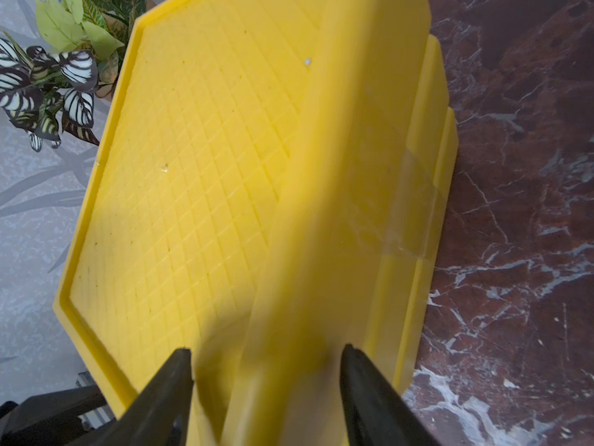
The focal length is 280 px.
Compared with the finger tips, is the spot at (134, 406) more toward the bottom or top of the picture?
Bottom.
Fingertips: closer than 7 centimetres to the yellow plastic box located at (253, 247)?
Yep.
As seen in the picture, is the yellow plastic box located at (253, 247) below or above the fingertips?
Above.
